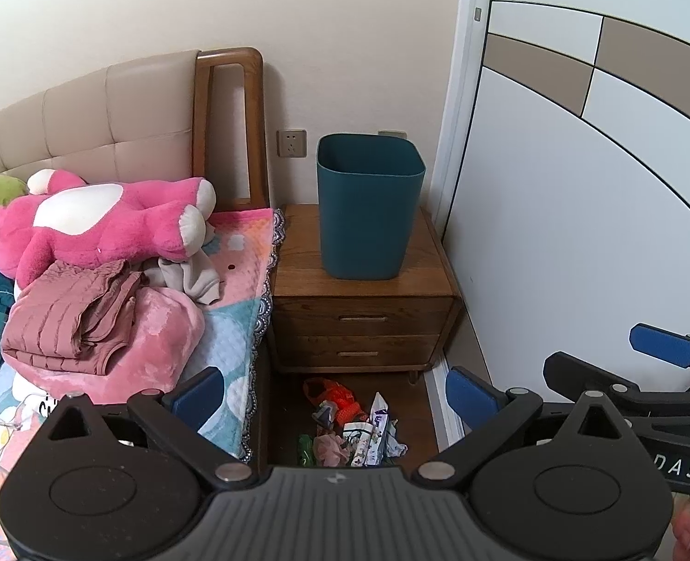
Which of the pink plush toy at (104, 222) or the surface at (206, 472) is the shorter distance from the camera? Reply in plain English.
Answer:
The nearer one is the surface at (206, 472).
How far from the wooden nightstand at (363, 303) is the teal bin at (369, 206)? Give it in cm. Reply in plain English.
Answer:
Roughly 26.3 centimetres.
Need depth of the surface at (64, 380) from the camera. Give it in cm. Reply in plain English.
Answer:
That's 43.8 centimetres.
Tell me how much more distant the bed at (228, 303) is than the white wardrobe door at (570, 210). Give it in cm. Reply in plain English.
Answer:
25.6 centimetres.
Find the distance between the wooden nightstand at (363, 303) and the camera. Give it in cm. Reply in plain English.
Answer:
I'd estimate 84.7 centimetres.
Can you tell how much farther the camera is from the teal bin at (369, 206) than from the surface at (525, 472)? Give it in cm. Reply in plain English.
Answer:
62.9 centimetres farther.
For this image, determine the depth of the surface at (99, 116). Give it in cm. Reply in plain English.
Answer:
The camera is 68.6 centimetres from the surface at (99, 116).
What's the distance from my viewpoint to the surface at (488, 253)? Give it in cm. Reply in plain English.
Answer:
That's 83.3 centimetres.
